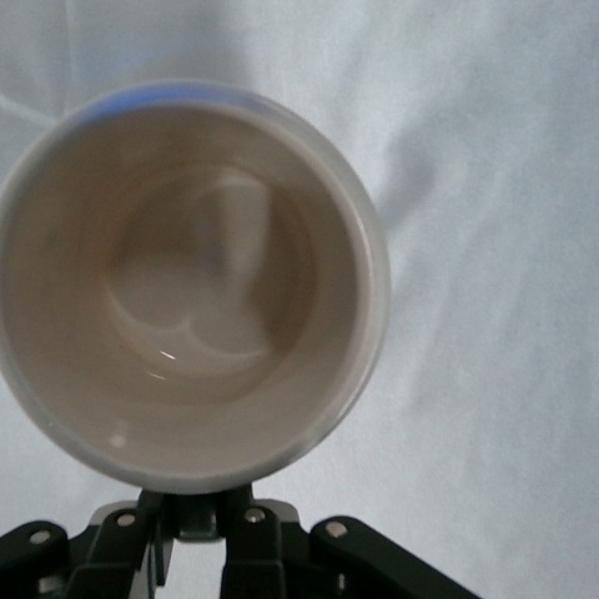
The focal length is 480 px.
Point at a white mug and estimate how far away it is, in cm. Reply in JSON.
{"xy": [185, 275], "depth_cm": 19.4}
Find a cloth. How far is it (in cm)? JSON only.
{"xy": [476, 115], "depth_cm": 23.8}
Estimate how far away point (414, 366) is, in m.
0.25
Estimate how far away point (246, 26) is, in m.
0.23
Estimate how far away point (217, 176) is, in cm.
18.3
